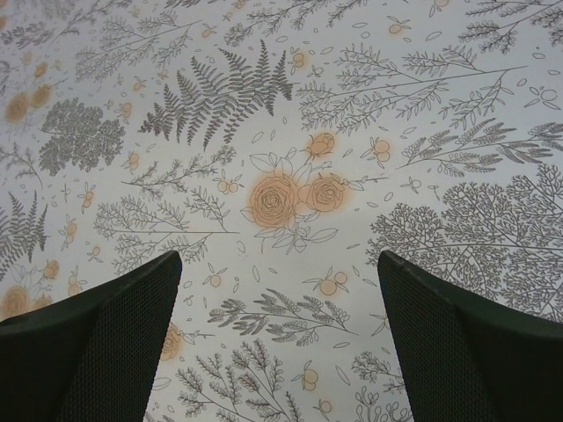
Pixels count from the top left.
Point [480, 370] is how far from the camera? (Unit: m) about 0.072 m
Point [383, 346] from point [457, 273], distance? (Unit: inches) about 2.6 in
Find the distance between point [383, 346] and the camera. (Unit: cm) about 21.8 cm
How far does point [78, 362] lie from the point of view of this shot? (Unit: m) about 0.075 m
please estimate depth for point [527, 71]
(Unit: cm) about 22.4 cm
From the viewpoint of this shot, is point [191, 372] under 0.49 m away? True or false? true
